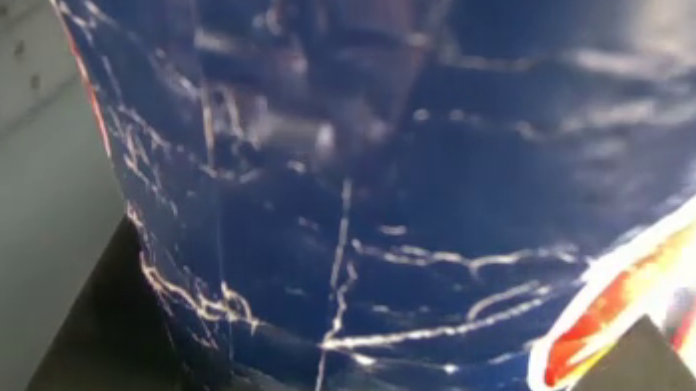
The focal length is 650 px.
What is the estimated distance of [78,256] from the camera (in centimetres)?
26.9

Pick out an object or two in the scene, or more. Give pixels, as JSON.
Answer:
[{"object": "can", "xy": [445, 100]}]

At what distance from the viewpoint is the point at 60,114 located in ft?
0.985

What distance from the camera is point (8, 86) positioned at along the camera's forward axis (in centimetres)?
27.9

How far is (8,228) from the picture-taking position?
269 millimetres

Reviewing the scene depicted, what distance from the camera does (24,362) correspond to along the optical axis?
246mm

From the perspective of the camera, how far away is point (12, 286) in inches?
10.17

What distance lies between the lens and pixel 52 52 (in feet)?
0.950

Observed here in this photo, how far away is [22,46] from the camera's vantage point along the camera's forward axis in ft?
0.895
